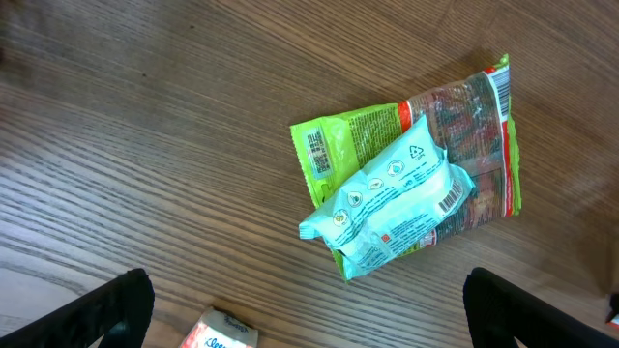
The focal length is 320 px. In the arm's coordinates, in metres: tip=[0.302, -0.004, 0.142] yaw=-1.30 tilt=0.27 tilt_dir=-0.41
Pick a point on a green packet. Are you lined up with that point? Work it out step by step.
Green packet: pixel (338, 140)
Going straight down, the gripper lands at: (275, 168)
Offset right in the picture ≈ 0.047 m
Offset up in the picture ≈ 0.023 m
Picture right, in the arm's axes = (cos(yaw), sin(yaw)) = (cos(-1.30), sin(-1.30)) = (0.267, -0.964)
Picture up, in the arm's axes = (-sin(yaw), cos(yaw)) = (0.964, 0.267)
Move = offset right × picture right + offset up × picture up = 0.047 × (0.267, -0.964) + 0.023 × (0.964, 0.267) = (0.035, -0.039) m
Target = tip + move = (0.302, -0.004) + (0.035, -0.039) = (0.337, -0.043) m
Length of the move = √(0.035² + (-0.039)²) = 0.052 m
Lined up (within 0.02 m)? 0.052 ≥ 0.02, so no
